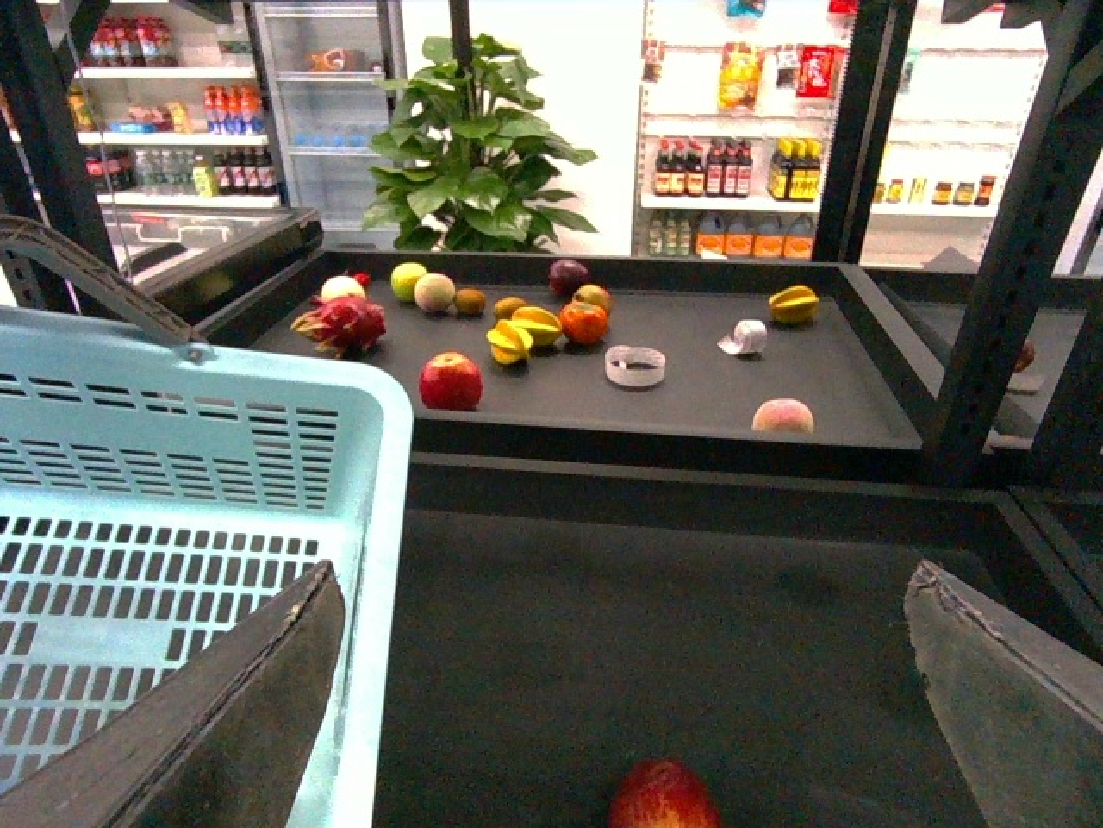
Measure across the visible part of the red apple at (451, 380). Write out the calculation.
Physical size: about 9.6 cm
Endpoints: (419, 380), (483, 380)
Size in pixels = 483 - 419 = 64 px
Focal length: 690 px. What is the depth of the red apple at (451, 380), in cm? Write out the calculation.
Depth = focal length * physical size / size in pixels = 690 * 9.6 / 64 = 103.5 cm
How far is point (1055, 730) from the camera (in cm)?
7.3
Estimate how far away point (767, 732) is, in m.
0.593
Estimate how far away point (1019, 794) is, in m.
0.080
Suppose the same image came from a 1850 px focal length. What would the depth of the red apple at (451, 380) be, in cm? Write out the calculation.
Depth = focal length * physical size / size in pixels = 1850 * 9.6 / 64 = 277.5 cm
